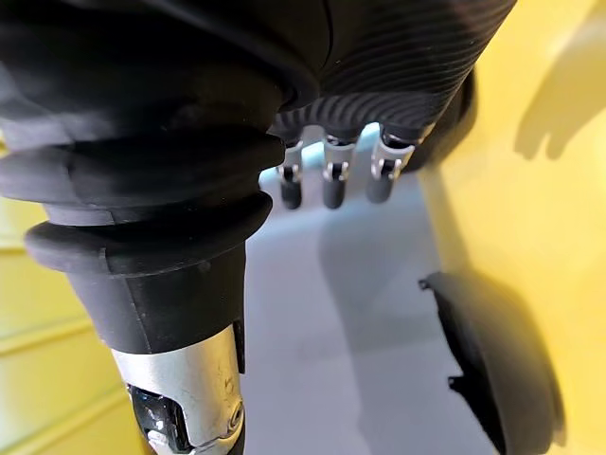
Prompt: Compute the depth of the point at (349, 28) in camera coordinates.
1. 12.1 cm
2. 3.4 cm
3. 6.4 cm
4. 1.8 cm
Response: 3

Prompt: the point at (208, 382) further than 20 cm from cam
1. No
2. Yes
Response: 1

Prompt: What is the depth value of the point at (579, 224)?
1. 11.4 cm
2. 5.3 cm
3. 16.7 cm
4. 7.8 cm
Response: 3

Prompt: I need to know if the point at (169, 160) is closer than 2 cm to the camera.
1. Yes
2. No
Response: 2

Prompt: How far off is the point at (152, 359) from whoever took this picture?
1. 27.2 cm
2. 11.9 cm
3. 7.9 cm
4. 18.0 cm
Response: 3

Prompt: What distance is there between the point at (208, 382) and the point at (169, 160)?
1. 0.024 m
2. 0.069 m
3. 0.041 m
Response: 2

